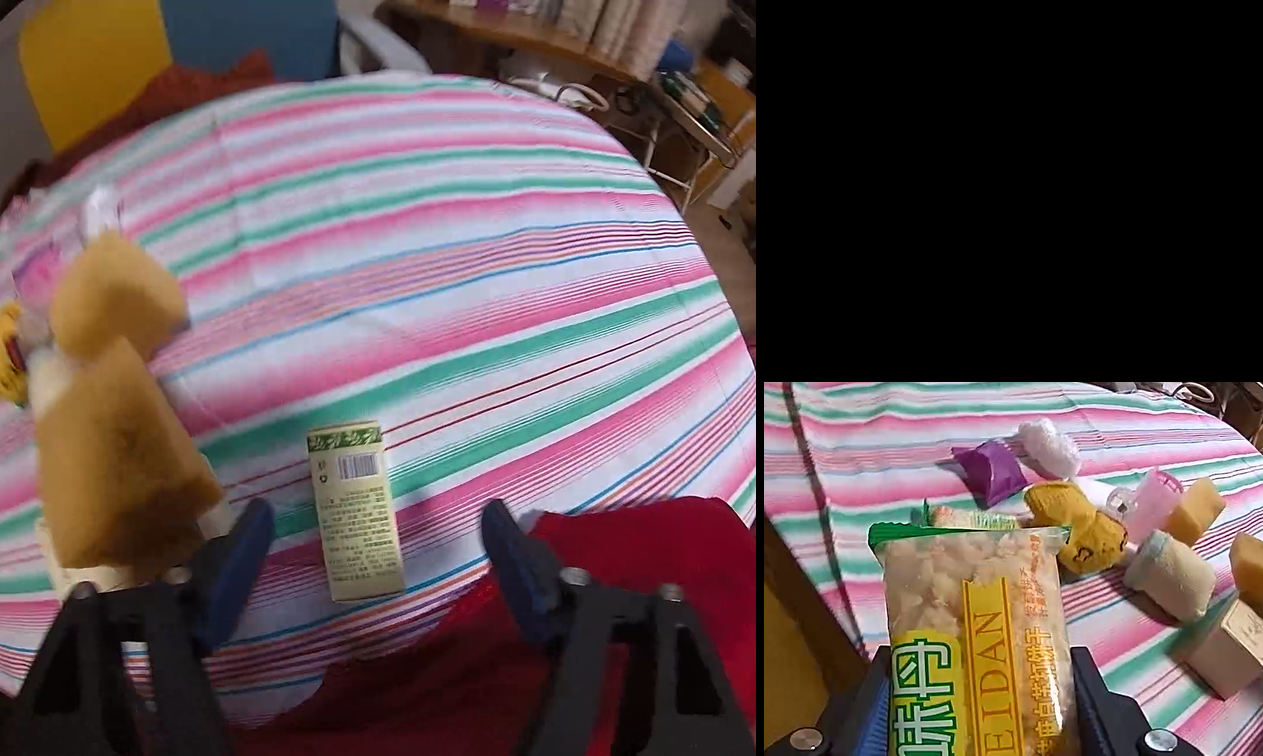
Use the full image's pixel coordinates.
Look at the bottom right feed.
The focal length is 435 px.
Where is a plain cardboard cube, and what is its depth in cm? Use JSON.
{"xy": [1238, 648], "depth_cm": 26.9}
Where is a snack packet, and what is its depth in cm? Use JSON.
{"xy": [981, 705], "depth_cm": 9.6}
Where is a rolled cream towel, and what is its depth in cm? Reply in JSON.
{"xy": [1172, 578], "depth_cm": 31.0}
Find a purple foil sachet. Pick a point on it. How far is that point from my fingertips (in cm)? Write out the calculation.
Where the fingertips would meet: at (981, 653), depth ≈ 13.1 cm
Purple foil sachet: at (992, 476), depth ≈ 35.5 cm
Forward = object depth - fingertip depth = 35.5 - 13.1 = 22.4 cm
Right of the fingertips ≈ 0.9 cm
Down from the fingertips ≈ -8.8 cm
Total distance = √(forward² + right² + down²) = √(22.4² + 0.9² + (-8.8)²) = 24.1 cm
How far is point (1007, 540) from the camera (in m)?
0.116
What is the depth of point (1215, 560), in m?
0.412
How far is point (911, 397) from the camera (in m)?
0.434
